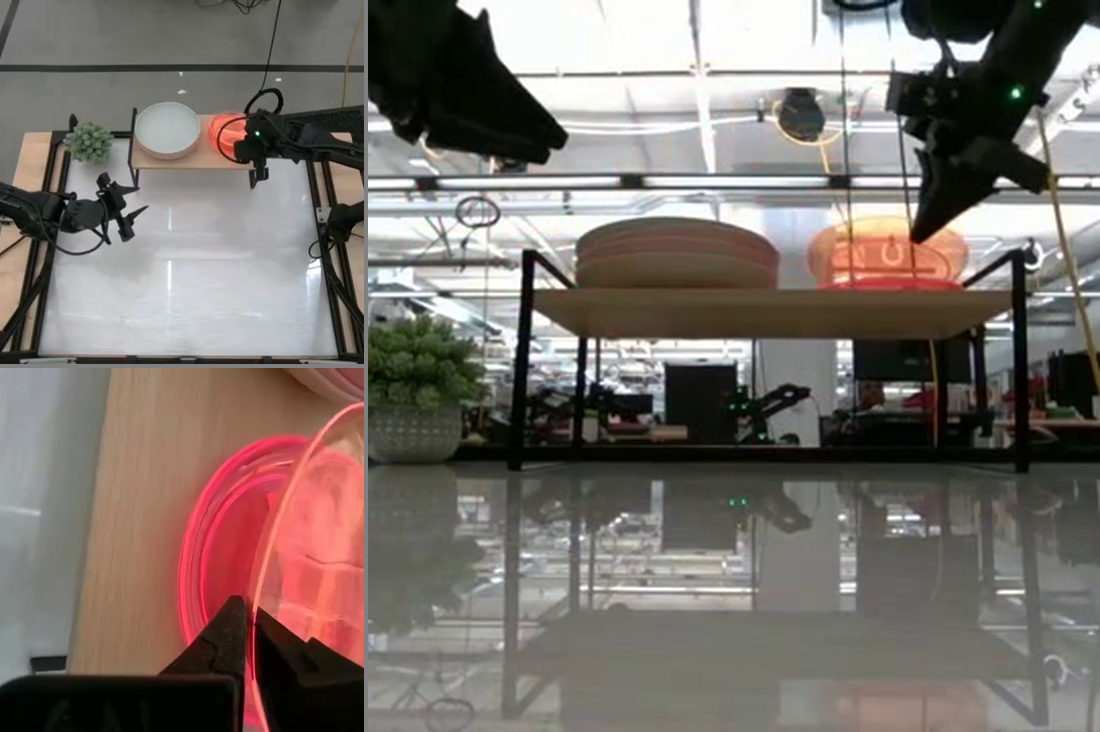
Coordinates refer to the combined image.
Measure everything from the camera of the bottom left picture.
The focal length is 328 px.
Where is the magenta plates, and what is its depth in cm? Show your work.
Position in the image: (218, 560)
Endpoints: (185, 638), (265, 439)
Span in pixels = √((265 - 185)² + (638 - 439)²) = 214 px
Real span ≈ 10.2 cm
Distance from the camera = focal length × real span / span in pixels = 328 × 10.2 / 214 = 15.6 cm
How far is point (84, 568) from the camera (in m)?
0.130
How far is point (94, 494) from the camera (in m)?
0.133
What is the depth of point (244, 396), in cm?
17.3
